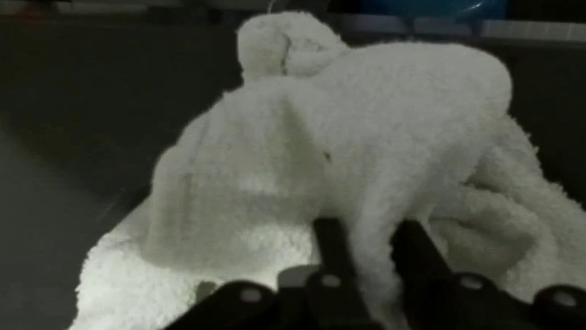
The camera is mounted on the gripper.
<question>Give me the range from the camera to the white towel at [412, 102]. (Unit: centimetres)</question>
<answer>Approximately 15.7 centimetres.</answer>
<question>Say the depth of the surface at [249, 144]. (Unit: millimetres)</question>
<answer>Approximately 158 millimetres.</answer>
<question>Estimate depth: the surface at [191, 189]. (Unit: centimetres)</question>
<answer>Approximately 16.1 centimetres.</answer>
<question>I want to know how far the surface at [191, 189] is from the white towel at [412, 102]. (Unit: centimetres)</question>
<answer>Approximately 6.9 centimetres.</answer>
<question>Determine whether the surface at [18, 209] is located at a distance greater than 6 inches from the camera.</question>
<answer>Yes.</answer>
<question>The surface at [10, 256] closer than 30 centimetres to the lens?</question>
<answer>Yes.</answer>
